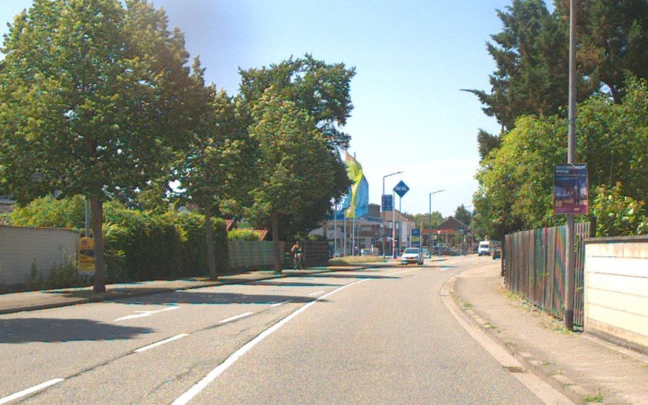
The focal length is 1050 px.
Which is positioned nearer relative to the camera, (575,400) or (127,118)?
(575,400)

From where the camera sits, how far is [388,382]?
11830mm

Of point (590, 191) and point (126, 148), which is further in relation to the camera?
point (126, 148)

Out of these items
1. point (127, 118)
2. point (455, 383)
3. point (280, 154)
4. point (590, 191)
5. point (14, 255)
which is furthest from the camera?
point (280, 154)

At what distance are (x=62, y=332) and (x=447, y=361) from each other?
23.3 feet

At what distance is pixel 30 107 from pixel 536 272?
46.7 feet

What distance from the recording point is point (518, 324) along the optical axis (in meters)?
19.9

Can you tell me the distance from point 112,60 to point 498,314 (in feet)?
46.7

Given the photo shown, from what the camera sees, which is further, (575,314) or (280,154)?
(280,154)

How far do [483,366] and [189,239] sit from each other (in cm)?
3506

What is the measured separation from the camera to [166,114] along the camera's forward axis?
100.0 ft

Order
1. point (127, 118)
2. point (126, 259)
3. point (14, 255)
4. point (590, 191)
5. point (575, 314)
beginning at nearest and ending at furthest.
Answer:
1. point (575, 314)
2. point (590, 191)
3. point (127, 118)
4. point (14, 255)
5. point (126, 259)

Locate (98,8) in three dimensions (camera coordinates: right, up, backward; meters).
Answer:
(-6.36, 5.20, -30.08)

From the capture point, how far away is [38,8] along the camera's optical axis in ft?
100

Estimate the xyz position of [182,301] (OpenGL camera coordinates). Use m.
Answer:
(-3.84, -2.57, -28.68)

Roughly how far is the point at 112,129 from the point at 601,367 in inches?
731

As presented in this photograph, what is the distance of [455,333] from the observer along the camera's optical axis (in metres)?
18.9

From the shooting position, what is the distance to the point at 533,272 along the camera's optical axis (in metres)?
26.6

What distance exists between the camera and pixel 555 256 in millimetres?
22133

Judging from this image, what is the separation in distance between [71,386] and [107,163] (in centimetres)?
2074

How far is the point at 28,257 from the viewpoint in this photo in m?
33.9

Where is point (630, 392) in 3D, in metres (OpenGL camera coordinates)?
(3.13, -1.85, -10.48)

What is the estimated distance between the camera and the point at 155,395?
35.0 feet
